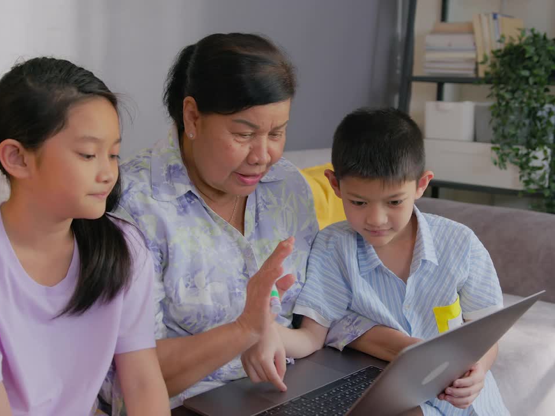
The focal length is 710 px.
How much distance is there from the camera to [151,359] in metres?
1.10

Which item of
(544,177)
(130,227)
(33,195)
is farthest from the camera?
(544,177)

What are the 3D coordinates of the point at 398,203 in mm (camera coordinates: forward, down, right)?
(1305, -8, 225)

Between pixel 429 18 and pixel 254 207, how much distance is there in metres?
2.48

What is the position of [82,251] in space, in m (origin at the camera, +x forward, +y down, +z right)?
(1.07, 0.07, -0.29)

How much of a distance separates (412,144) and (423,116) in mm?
2402

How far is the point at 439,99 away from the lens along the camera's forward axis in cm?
349

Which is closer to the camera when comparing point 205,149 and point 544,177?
point 205,149

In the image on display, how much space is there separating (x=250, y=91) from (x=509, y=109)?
6.56 feet

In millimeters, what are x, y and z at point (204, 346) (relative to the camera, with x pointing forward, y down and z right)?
(1131, 221, -116)

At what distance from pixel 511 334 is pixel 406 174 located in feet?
2.47

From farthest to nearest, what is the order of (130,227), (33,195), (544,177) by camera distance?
(544,177)
(130,227)
(33,195)

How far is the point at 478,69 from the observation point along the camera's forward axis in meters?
3.09

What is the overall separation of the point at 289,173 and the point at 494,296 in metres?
0.49

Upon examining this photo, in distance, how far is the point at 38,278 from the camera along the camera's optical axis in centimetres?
101

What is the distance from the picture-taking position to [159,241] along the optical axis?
1.22 m

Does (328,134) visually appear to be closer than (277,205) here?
No

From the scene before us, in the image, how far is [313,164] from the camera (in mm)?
2265

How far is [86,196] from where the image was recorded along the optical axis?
3.17 feet

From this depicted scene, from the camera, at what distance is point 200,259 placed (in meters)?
1.25

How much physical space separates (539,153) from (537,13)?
74 centimetres

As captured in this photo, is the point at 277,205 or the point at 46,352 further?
the point at 277,205

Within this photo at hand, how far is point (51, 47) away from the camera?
213cm
